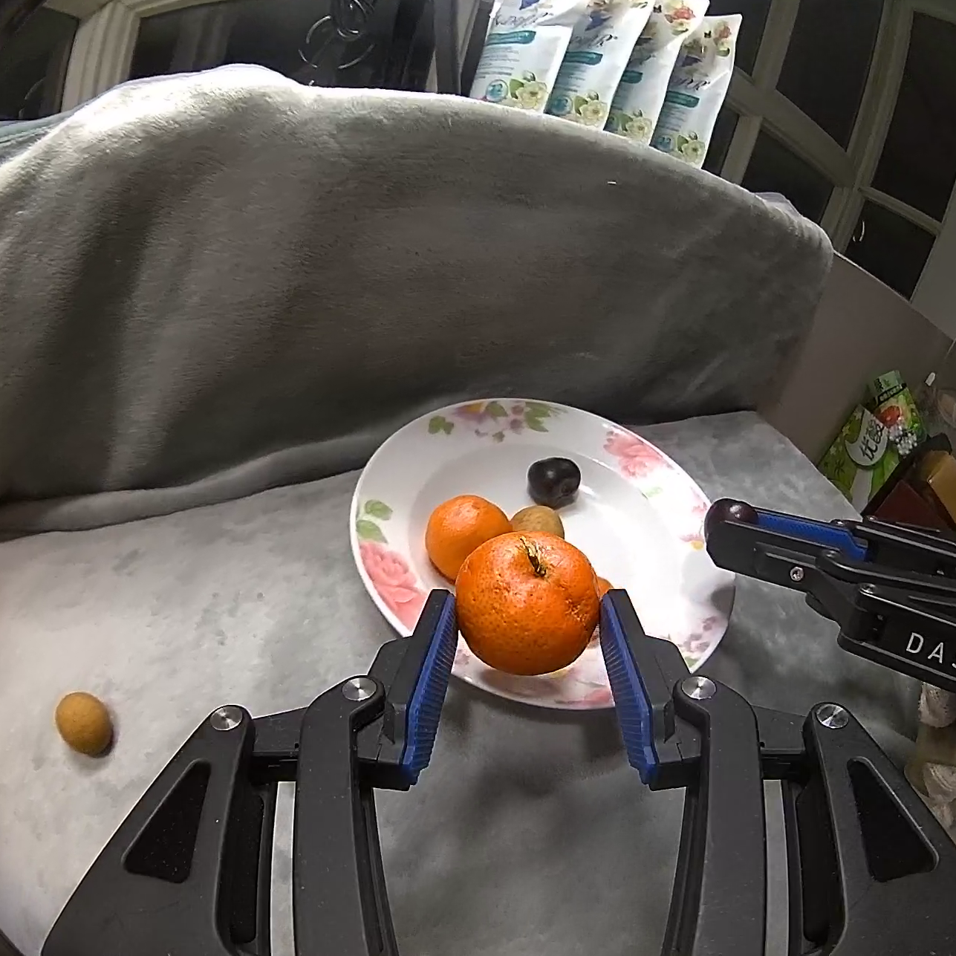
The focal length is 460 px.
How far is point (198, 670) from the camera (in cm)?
13.6
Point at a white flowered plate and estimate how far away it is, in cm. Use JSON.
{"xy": [634, 518], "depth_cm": 24.2}
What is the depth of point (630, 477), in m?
0.254
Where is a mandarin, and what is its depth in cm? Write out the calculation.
Location: (527, 602)
Opposite edges: (456, 603), (599, 603)
Size in the image = 599 - 456 = 143 px
Real size ≈ 3.7 cm
Depth = focal length * real size / size in the image = 460 * 3.7 / 143 = 11.9 cm
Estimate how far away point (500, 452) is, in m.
0.250
